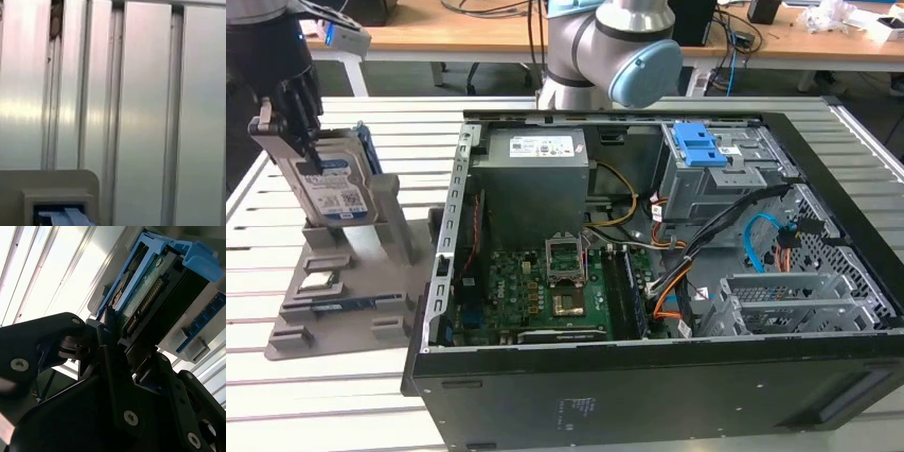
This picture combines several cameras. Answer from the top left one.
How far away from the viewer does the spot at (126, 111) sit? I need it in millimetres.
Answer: 309 mm
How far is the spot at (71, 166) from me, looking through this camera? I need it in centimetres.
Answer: 29.7 cm
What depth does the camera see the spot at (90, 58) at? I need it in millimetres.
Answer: 308 mm
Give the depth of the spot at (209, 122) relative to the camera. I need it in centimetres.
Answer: 31.7 cm
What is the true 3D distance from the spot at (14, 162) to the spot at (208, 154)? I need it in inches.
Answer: 5.0 in
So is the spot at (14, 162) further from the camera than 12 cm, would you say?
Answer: Yep
